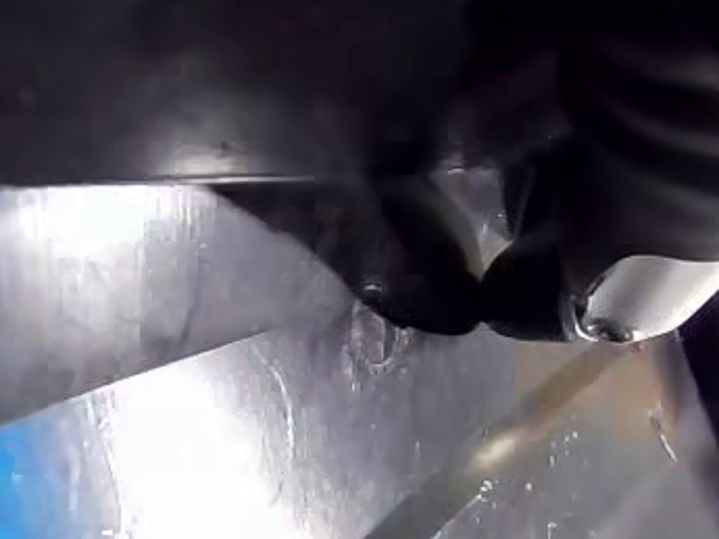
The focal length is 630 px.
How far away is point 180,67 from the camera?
62mm

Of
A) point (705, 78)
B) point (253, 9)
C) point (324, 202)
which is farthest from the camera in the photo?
point (324, 202)

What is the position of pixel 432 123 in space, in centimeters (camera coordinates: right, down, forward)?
(0.9, -1.9, 8.5)

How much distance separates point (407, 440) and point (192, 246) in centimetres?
4.5

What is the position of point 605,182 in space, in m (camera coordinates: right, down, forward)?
(0.025, -0.009, 0.067)

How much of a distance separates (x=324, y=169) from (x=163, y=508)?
0.167 ft

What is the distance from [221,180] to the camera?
0.07 meters

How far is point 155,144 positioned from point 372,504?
0.178 ft

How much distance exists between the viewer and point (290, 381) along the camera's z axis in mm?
78

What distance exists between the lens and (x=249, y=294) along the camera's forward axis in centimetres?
7.5

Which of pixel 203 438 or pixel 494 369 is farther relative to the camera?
pixel 494 369

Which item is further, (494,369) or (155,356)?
(494,369)

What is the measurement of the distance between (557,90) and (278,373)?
44 millimetres

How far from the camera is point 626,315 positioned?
0.261 ft

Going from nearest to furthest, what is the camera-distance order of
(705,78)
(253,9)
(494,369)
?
(705,78), (253,9), (494,369)

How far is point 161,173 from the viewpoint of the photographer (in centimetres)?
6.8

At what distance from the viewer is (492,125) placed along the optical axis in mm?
88

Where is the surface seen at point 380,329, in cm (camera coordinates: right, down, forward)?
(0.3, 0.9, 9.3)

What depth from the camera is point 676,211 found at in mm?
65

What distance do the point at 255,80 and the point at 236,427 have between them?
40 millimetres

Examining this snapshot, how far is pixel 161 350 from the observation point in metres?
0.06

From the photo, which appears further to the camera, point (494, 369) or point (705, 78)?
point (494, 369)
